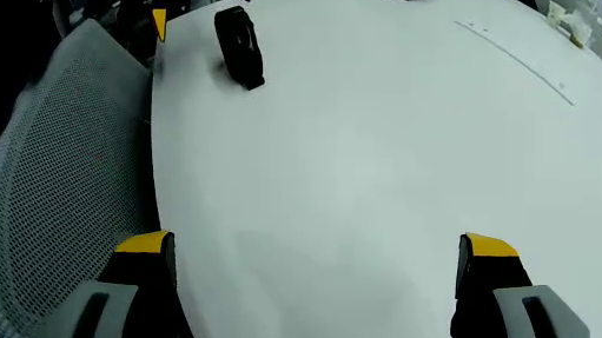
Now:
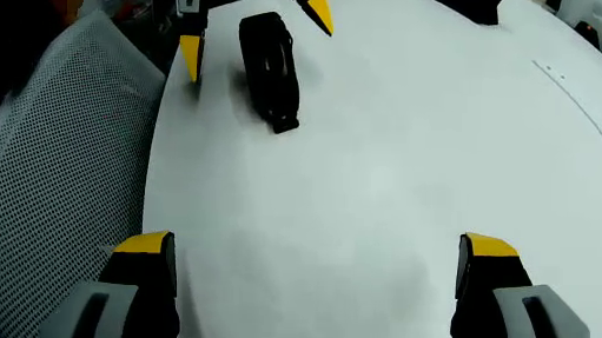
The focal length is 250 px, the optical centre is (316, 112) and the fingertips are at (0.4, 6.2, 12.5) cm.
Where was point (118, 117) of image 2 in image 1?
[116, 109]
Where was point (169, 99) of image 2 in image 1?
[159, 84]
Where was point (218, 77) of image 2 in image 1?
[197, 63]
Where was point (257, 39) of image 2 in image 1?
[230, 24]
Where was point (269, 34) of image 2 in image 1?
[238, 20]
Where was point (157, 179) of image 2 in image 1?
[159, 162]
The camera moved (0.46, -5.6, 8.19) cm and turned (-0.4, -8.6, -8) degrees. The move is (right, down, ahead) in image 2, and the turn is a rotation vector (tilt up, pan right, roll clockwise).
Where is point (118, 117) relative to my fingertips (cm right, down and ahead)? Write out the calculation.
Match in image 1: (116, 109)
Lens distortion: large, but it mostly cancels out here
Without the rotation = (116, 109) rotated by (0.4, 8.6, 8) degrees = (173, 85)
Disparity in x = 173 - 118 = 55 px
Pixels from centre = 173 - 316 = -143 px
Depth = (focal length * move right - pixels from centre * move ahead) / disparity = (250 * 0.46 - (-143) * 8.19) / 55 = (115 - (-1171.17)) / 55 = 1286.17 / 55 = 23.4 cm
Right of the camera ~ -24.1 cm
Down from the camera ~ 0.6 cm
From the fingertips = (right, down, depth) - fingertips = (-24.1, 0.6, 23.4) - (0.4, 6.2, 12.5) = (-24.5, -5.6, 10.9) cm
Between the fingers? no
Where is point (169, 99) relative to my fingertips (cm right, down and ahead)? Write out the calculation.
Match in image 1: (159, 84)
Lens distortion: too large to triangulate
Depth by eye ~ 28.5 cm
Right of the camera ~ -19.2 cm
Down from the camera ~ -1.7 cm
From the fingertips = (right, down, depth) - fingertips = (-19.2, -1.7, 28.5) - (0.4, 6.2, 12.5) = (-19.6, -7.9, 16.0) cm
Between the fingers? no
